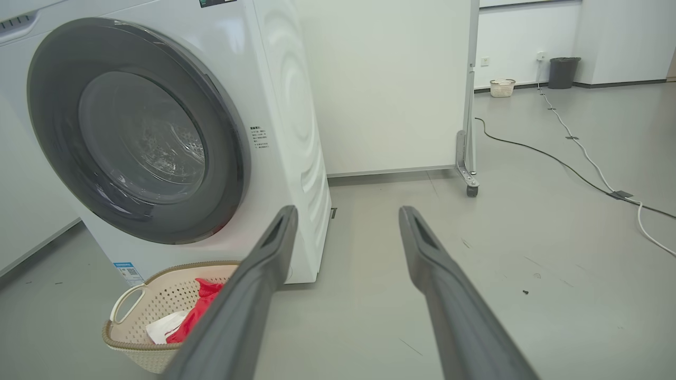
The real-world distance between the spot at pixel (534, 343) and the spot at pixel (168, 30) is approximately 88.9cm.
The spot at pixel (168, 30) is at a depth of 42.9cm.
By my estimate, the spot at pixel (341, 92) is 96.9cm from the camera.
The spot at pixel (49, 363) is at a depth of 62.4cm.
